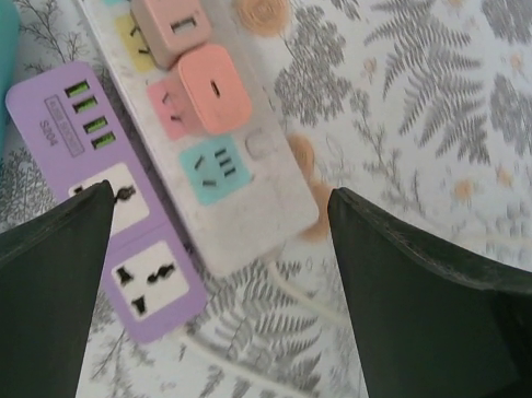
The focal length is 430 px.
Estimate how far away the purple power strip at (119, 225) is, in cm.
23.6
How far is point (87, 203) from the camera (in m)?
0.122
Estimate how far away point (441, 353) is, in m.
0.072
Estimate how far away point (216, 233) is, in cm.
25.0
